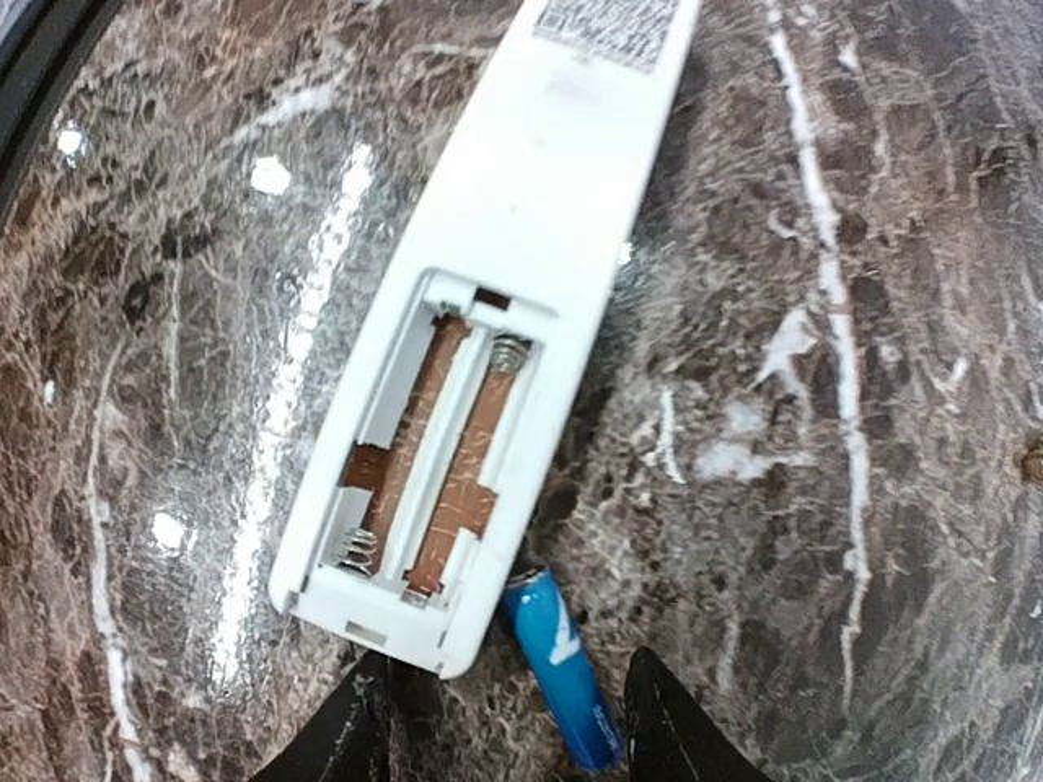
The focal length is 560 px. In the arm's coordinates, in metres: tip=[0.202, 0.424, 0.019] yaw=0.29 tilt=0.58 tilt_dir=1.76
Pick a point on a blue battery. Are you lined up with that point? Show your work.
Blue battery: pixel (545, 626)
Spot straight below the gripper: (506, 665)
Gap right in the picture ≈ 0.006 m
Gap up in the picture ≈ 0.011 m
Picture right, in the arm's axes = (cos(yaw), sin(yaw)) = (cos(0.29), sin(0.29)) = (0.958, 0.286)
Picture up, in the arm's axes = (-sin(yaw), cos(yaw)) = (-0.286, 0.958)
Move = gap right * picture right + gap up * picture up = 0.006 * (0.958, 0.286) + 0.011 * (-0.286, 0.958) = (0.003, 0.012) m
Target = tip + move = (0.202, 0.424) + (0.003, 0.012) = (0.205, 0.436) m
Distance to move = sqrt(0.003^2 + 0.012^2) = 0.012 m
Lined up (within 0.02 m)? 0.012 < 0.02, so yes
